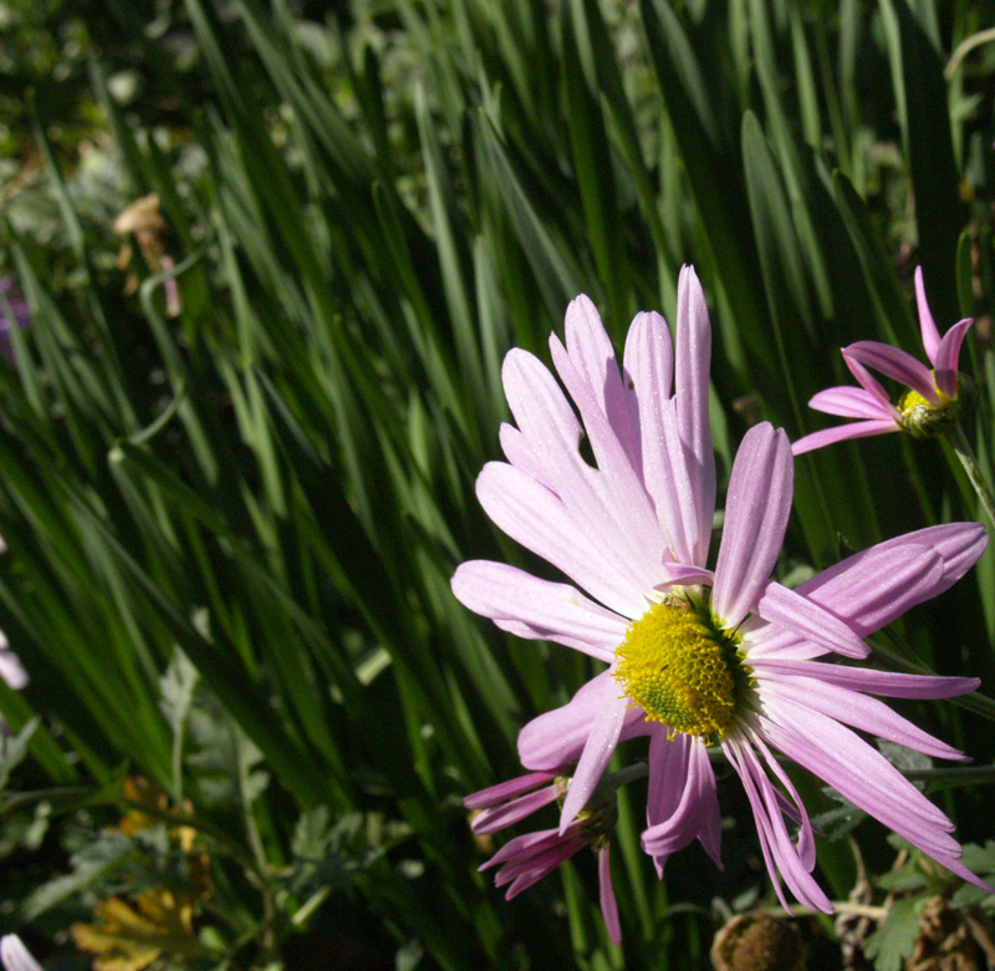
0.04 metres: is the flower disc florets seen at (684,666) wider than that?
no

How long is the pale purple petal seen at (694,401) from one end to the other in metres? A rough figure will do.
I make the pale purple petal seen at (694,401) about 0.03 metres.

